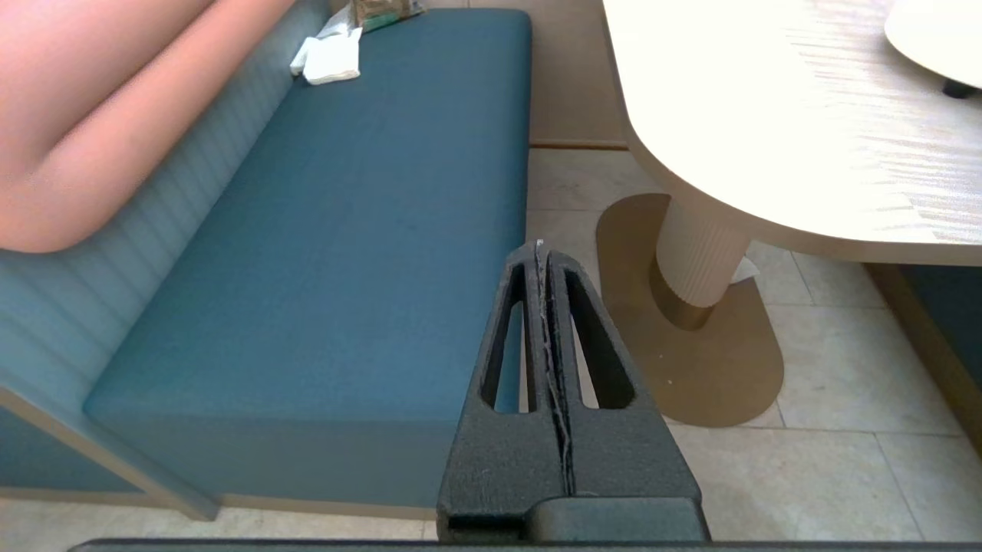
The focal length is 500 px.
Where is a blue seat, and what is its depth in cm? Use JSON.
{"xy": [281, 386], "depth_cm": 60.2}
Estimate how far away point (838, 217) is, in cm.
34.9
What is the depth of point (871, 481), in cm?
90.0
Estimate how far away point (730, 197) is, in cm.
36.3
